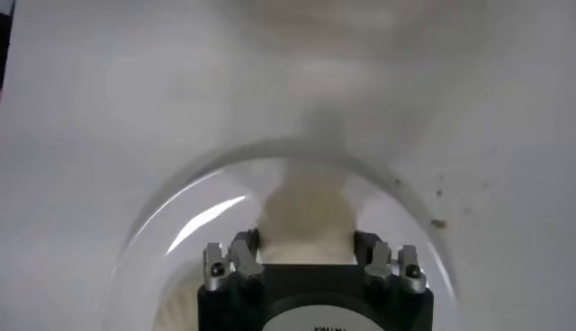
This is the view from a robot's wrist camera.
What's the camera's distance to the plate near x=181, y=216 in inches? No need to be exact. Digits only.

11

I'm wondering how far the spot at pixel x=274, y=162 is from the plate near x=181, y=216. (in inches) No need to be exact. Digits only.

4

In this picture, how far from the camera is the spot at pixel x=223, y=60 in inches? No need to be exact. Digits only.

12

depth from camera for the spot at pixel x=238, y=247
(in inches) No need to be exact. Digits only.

7

